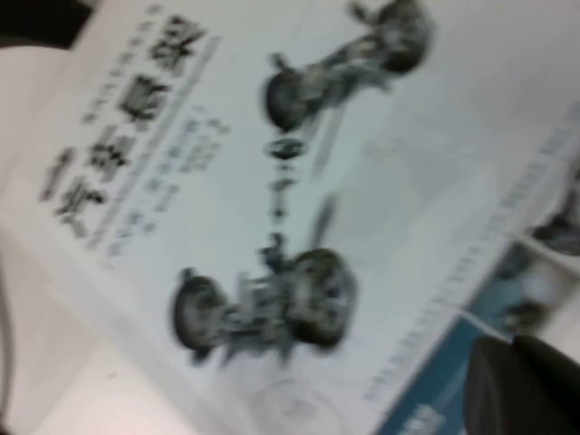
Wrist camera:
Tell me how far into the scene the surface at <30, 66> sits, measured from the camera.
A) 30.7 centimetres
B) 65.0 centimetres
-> A
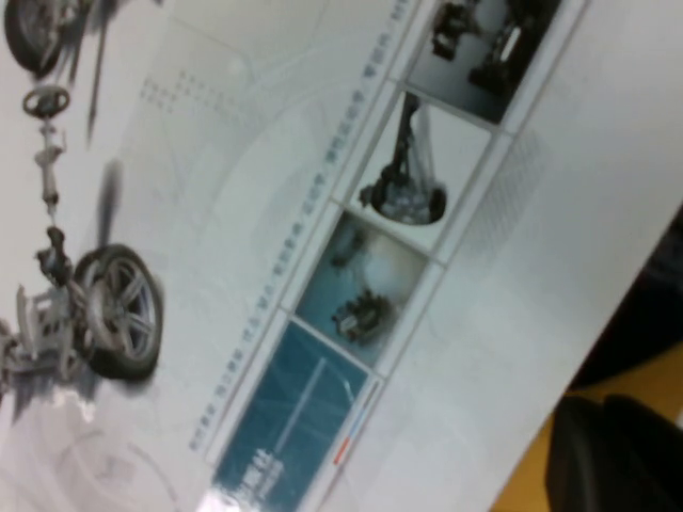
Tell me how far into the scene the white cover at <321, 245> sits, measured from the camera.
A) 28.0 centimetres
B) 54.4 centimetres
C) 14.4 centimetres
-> C
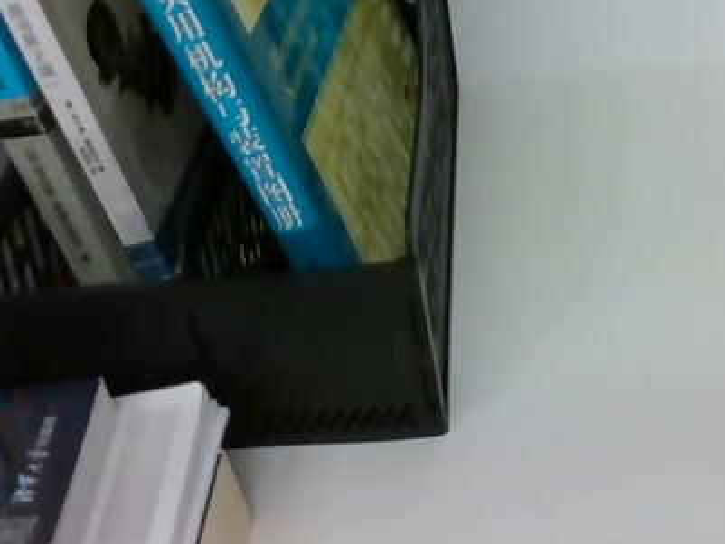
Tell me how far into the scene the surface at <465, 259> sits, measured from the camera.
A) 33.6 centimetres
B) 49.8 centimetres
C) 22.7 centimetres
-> B
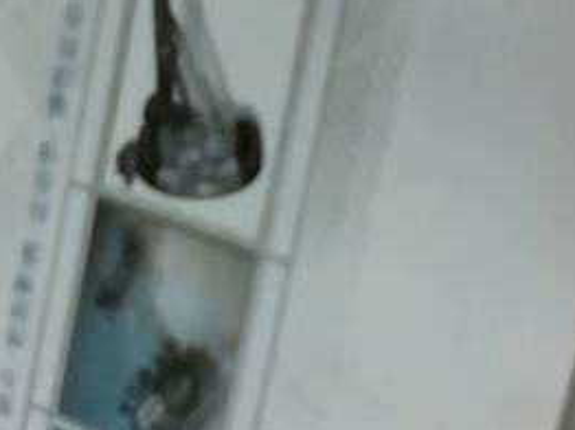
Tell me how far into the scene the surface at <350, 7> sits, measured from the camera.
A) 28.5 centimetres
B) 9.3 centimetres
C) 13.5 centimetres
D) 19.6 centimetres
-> C
